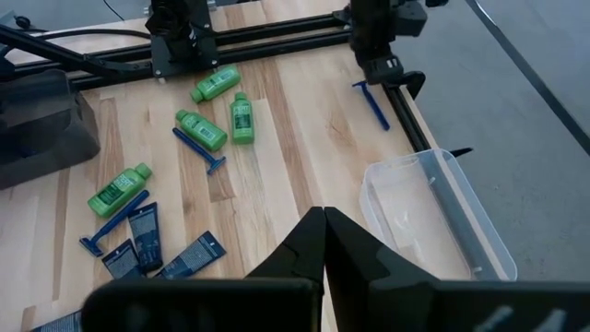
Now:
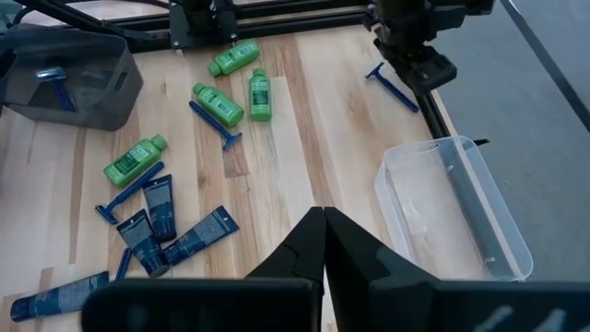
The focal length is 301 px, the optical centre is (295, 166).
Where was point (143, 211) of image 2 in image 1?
[129, 241]
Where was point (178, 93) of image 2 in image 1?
[161, 121]
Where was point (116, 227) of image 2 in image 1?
[101, 259]
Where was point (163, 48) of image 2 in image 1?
[146, 77]
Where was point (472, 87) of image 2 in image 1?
[455, 96]
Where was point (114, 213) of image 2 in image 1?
[99, 245]
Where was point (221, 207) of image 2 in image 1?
[208, 232]
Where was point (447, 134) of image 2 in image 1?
[427, 147]
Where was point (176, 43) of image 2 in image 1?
[158, 72]
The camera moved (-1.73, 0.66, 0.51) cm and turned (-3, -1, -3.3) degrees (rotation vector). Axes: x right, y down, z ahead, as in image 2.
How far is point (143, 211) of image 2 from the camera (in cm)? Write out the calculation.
In image 1: (129, 241)
Lens distortion: small
Corrected for the turn = (129, 241) rotated by (3, 1, 3.3) degrees = (134, 215)
Disparity in x = 134 - 143 = -9 px, too small to triangulate
Depth ~ 44.7 cm
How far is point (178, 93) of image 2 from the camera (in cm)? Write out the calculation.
In image 1: (161, 121)
Lens distortion: small
Corrected for the turn = (161, 121) rotated by (3, 1, 3.3) degrees = (169, 98)
Disparity in x = 169 - 178 = -9 px, too small to triangulate
Depth ~ 54.0 cm
